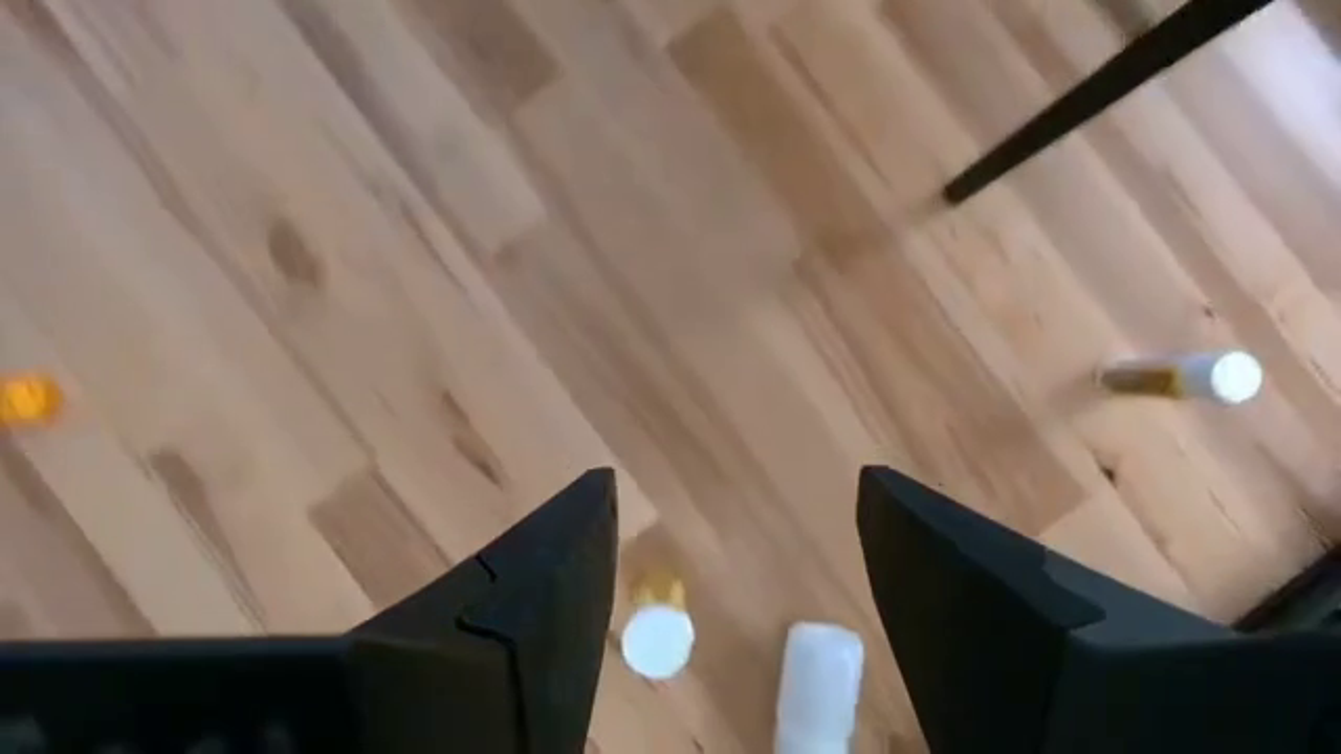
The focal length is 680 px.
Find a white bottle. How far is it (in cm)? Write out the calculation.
Pixel: (822, 658)
Opposite edges: (779, 686), (858, 694)
Apparent size = √((858 − 779)² + (694 − 686)²) = 79 px
True size ≈ 3.4 cm
Depth = focal length × true size ÷ apparent size = 680 × 3.4 ÷ 79 = 29.3 cm
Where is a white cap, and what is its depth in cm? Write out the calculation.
Pixel: (658, 631)
Opposite edges: (625, 630), (691, 652)
Apparent size = √((691 − 625)² + (652 − 630)²) = 70 px
True size ≈ 2.7 cm
Depth = focal length × true size ÷ apparent size = 680 × 2.7 ÷ 70 = 26.2 cm
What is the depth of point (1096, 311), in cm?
31.9
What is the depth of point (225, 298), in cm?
31.6
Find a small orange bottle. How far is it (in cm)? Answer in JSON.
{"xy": [30, 390], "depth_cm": 31.0}
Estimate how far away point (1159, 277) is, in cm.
32.0
